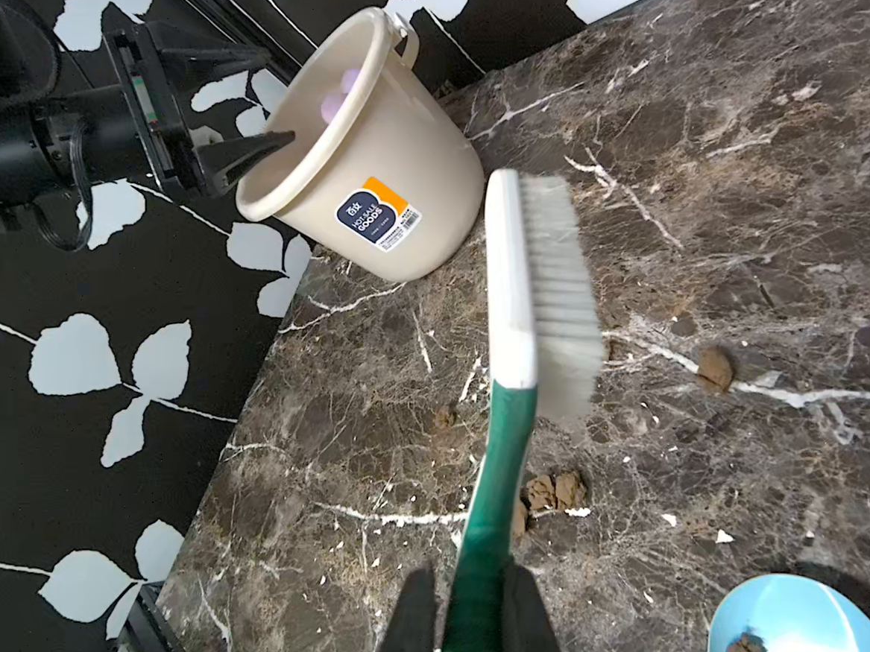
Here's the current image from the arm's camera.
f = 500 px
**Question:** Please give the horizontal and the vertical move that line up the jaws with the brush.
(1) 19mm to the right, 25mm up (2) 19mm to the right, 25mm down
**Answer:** (1) 19mm to the right, 25mm up

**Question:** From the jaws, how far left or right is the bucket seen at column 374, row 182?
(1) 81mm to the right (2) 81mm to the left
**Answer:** (2) 81mm to the left

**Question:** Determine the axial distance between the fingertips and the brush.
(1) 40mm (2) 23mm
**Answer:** (1) 40mm

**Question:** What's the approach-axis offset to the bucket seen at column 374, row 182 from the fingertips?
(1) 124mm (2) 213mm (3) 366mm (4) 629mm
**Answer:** (3) 366mm

